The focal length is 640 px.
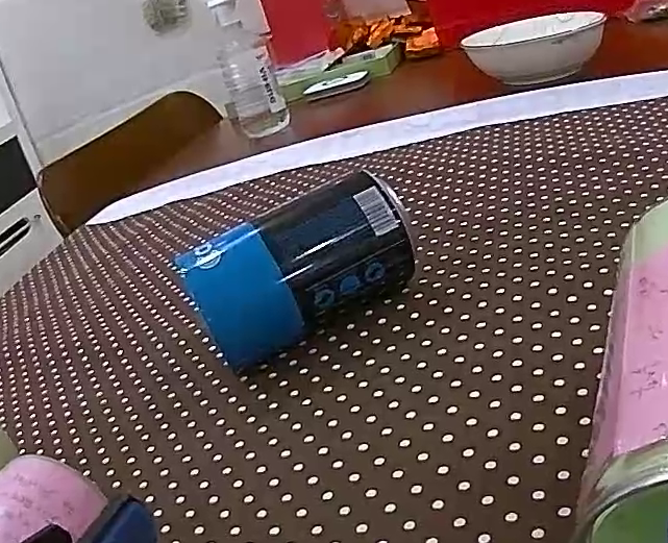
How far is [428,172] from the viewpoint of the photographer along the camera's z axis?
50.0 cm

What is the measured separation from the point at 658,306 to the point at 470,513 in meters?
0.092

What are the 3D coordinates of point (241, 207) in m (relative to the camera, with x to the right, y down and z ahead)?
(-0.084, -0.058, 0.579)

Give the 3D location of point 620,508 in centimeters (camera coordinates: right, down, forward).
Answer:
(6.0, 5.0, 11.9)

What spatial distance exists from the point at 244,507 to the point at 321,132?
1.889ft

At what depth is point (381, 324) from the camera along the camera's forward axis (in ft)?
1.056

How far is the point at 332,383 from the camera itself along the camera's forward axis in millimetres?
293

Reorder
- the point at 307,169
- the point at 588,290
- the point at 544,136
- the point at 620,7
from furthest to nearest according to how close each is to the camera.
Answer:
the point at 620,7 > the point at 307,169 > the point at 544,136 > the point at 588,290

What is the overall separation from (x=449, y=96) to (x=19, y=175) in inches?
48.85

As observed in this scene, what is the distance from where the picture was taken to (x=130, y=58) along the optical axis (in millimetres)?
1384

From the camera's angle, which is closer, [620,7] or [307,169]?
[307,169]

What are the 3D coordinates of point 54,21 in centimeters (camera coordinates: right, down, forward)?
(-68.8, -60.8, 137.7)

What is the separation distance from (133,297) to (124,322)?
0.138ft

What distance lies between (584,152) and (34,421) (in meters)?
0.411

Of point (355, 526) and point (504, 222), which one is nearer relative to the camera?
point (355, 526)

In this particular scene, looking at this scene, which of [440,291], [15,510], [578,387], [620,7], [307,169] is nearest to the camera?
[15,510]

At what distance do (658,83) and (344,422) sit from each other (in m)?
0.466

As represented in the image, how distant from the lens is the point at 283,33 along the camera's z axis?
113.2 centimetres

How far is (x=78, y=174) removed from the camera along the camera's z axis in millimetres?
891

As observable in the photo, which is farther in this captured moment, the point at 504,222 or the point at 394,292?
the point at 504,222

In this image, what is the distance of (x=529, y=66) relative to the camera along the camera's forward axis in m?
0.642

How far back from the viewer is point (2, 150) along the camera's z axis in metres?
1.472

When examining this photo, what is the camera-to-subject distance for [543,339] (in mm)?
266
